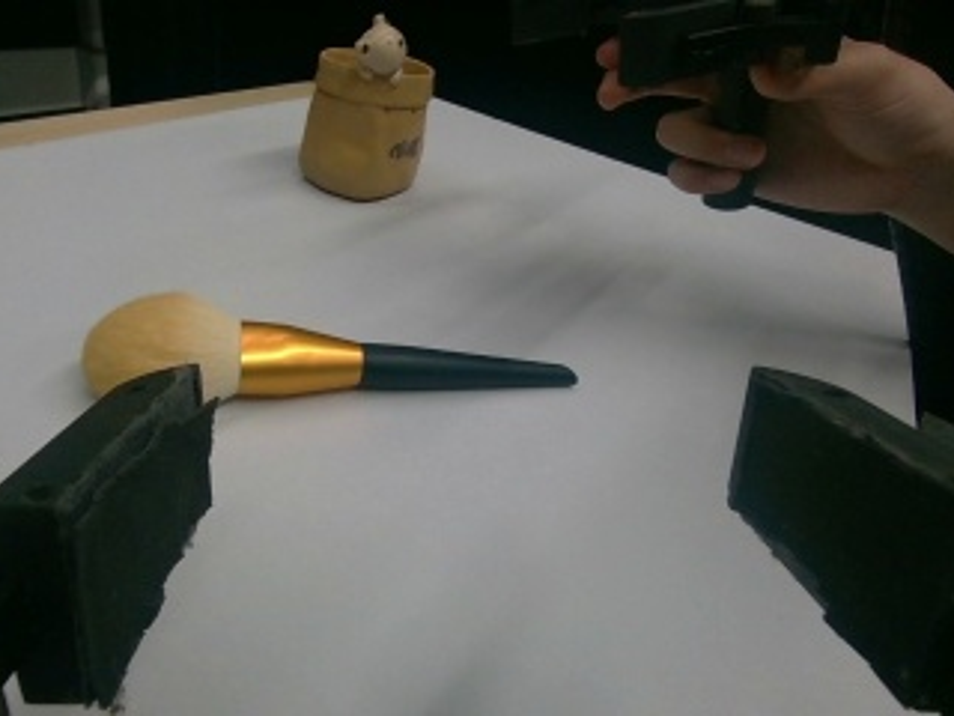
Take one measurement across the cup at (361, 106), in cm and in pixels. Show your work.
Physical size ≈ 6.9 cm
Edges: (313, 97), (424, 120)
Apparent size = √((424 - 313)² + (120 - 97)²) = 113 px
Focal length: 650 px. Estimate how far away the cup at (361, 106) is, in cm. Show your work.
Distance from the camera = focal length × physical size / apparent size = 650 × 6.9 / 113 = 39.7 cm
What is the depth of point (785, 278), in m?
0.434
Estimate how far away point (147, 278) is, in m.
0.300
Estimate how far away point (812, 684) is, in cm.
18.9
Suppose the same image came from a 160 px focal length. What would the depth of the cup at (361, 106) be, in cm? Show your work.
Distance from the camera = focal length × physical size / apparent size = 160 × 6.9 / 113 = 9.8 cm
